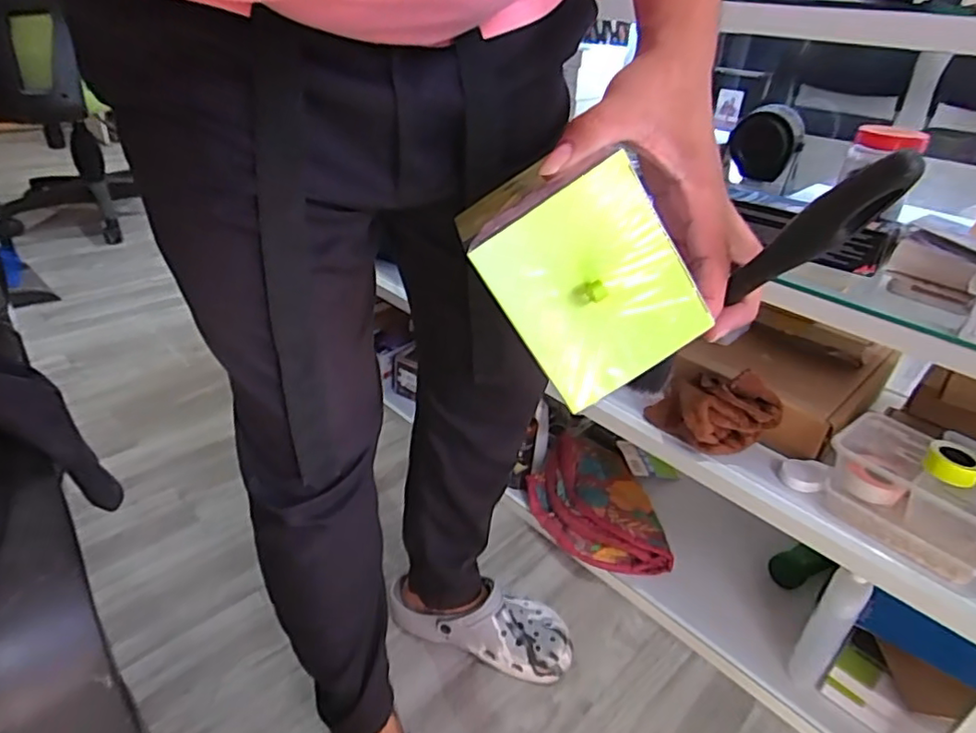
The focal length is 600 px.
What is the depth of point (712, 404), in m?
0.722
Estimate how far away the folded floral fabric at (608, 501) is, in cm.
103.9
